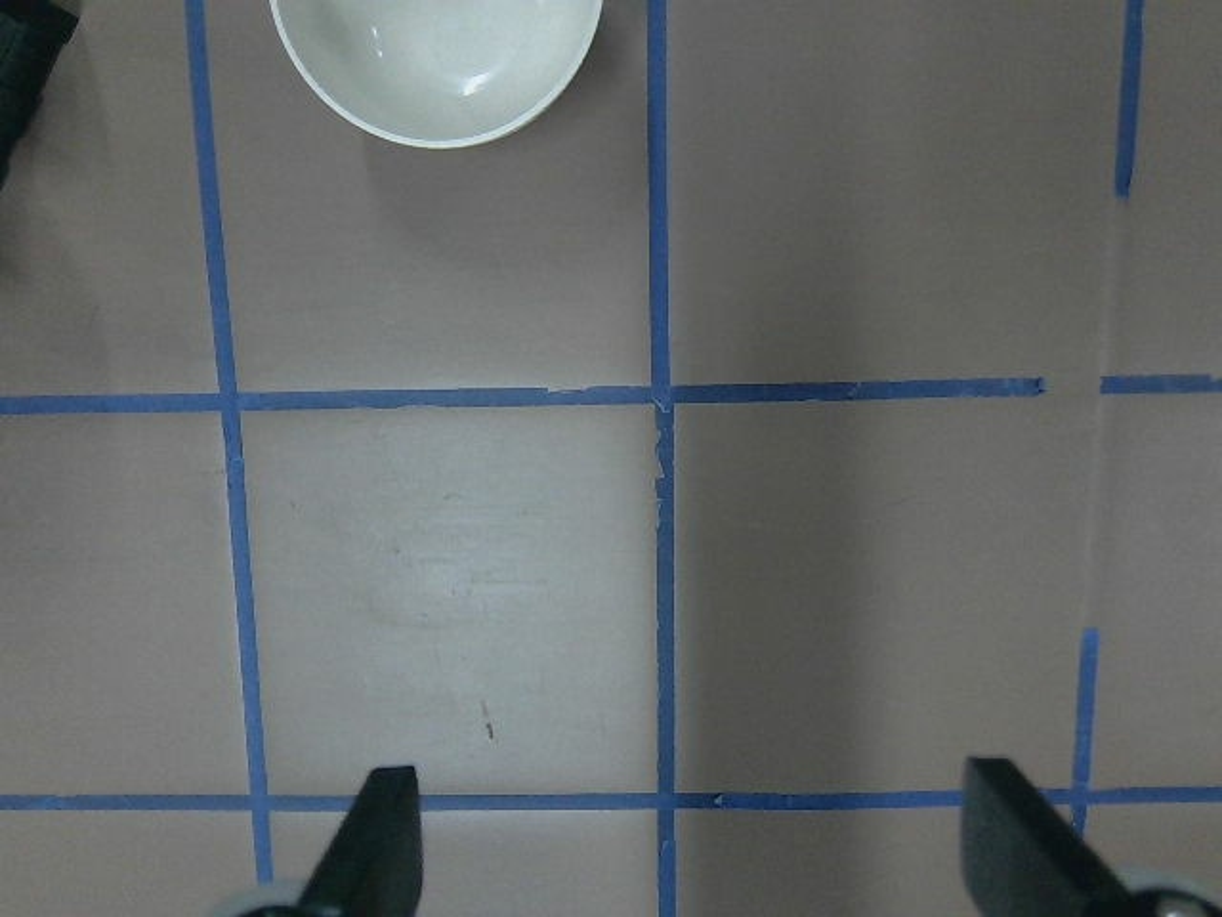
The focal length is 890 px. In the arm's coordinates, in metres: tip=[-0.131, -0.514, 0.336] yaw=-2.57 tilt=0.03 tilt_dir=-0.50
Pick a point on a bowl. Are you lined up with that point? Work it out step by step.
Bowl: pixel (440, 75)
Spot straight below the gripper: (650, 510)
Gap right in the picture ≈ -0.106 m
Gap up in the picture ≈ 0.235 m
Picture right, in the arm's axes = (cos(yaw), sin(yaw)) = (cos(-2.57), sin(-2.57)) = (-0.841, -0.541)
Picture up, in the arm's axes = (-sin(yaw), cos(yaw)) = (0.541, -0.841)
Move = gap right × picture right + gap up × picture up = -0.106 × (-0.841, -0.541) + 0.235 × (0.541, -0.841) = (0.216, -0.140) m
New position = tip + move = (-0.131, -0.514) + (0.216, -0.140) = (0.085, -0.654) m
Distance to move = √(0.216² + (-0.140)²) = 0.257 m
Lined up (within 0.02 m)? 0.257 ≥ 0.02, so no
